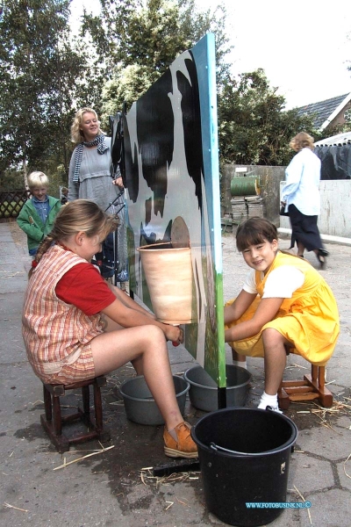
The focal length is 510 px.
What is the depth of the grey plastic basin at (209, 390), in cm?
296.7
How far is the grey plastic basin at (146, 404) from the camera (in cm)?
281.4
